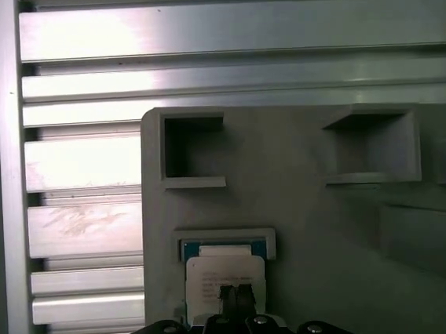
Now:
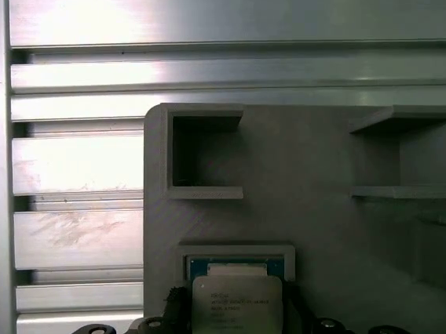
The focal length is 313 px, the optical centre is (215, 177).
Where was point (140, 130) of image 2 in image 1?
[138, 131]
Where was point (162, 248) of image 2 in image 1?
[160, 235]
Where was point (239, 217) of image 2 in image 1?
[227, 206]
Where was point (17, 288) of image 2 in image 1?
[32, 274]
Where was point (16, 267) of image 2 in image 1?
[31, 256]
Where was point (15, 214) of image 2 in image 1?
[28, 209]
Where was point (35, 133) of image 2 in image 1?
[45, 137]
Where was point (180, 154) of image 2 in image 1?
[173, 150]
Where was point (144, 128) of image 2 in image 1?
[140, 129]
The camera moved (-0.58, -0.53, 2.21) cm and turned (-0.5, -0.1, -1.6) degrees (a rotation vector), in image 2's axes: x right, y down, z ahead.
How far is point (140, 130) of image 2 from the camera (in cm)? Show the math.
Match in image 1: (138, 131)
Lens distortion: small
Corrected for the turn = (138, 131) rotated by (0.5, 0.1, 1.6) degrees = (140, 126)
Shift in y = 126 - 130 = -4 px, too small to triangulate
Depth ≈ 16.9 cm
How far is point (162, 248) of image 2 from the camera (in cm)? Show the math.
Match in image 1: (160, 235)
Lens distortion: small
Corrected for the turn = (160, 235) rotated by (0.5, 0.1, 1.6) degrees = (159, 231)
Shift in y = 231 - 248 = -17 px
Pixels from centre = 231 - 177 = 54 px
Depth = (focal length · move down - pixels from centre · move ahead) / shift = (313 · (-0.53) - 54 · 2.21) / (-17) = (-165.89 - 119.34) / (-17) = -285.23 / (-17) = 16.8 cm
